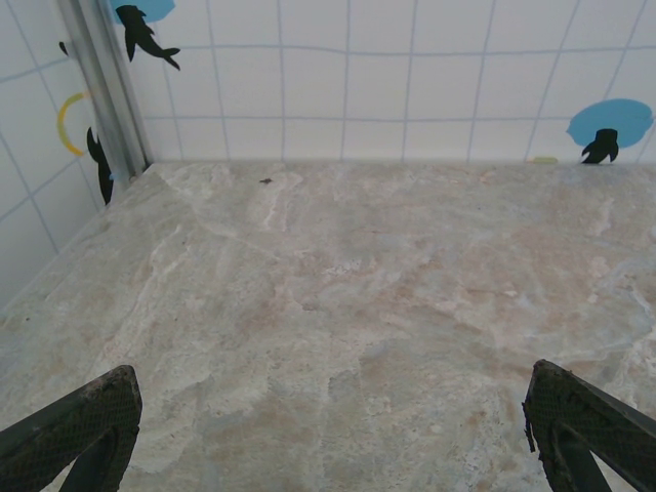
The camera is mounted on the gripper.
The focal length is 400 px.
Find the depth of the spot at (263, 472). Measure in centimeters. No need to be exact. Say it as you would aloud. nineteen centimetres
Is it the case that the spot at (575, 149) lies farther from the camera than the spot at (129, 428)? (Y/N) Y
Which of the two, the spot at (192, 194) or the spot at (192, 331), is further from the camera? the spot at (192, 194)
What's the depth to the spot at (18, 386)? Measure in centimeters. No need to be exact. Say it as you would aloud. twenty-three centimetres
